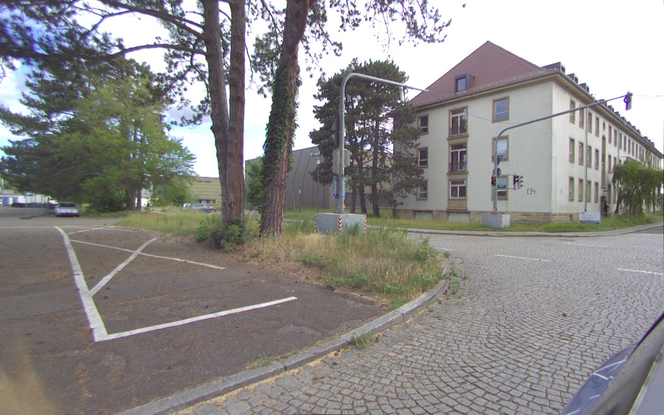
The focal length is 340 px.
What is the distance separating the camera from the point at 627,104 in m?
17.4

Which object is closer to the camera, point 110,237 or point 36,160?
point 110,237

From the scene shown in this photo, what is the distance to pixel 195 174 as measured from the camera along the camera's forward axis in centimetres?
3670

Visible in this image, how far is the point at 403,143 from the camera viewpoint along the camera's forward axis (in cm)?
3983

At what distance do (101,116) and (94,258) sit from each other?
33.3 meters

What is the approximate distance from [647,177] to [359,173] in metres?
33.1

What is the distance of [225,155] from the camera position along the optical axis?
1069 centimetres

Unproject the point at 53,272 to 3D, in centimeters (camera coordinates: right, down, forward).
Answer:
(-516, 125, 645)

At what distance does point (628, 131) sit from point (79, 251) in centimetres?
6184

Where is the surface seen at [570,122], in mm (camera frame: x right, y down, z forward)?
(21678, -6932, 30661)

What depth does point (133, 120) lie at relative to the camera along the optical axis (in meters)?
34.5

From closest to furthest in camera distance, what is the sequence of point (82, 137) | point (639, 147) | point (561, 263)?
1. point (561, 263)
2. point (82, 137)
3. point (639, 147)

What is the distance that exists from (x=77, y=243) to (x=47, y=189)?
33130 mm

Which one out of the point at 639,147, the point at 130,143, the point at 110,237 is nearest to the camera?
the point at 110,237

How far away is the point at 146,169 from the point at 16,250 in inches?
1204

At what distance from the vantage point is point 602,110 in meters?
37.6

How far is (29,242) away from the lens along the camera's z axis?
32.4ft

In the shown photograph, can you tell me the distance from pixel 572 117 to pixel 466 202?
39.5 ft

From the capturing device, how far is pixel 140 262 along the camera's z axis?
299 inches

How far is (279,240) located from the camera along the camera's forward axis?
10.1 m

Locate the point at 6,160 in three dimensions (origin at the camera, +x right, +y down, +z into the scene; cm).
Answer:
(-3186, -414, 3401)

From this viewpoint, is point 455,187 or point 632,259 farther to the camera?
point 455,187

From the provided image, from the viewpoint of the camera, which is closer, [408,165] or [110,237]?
[110,237]
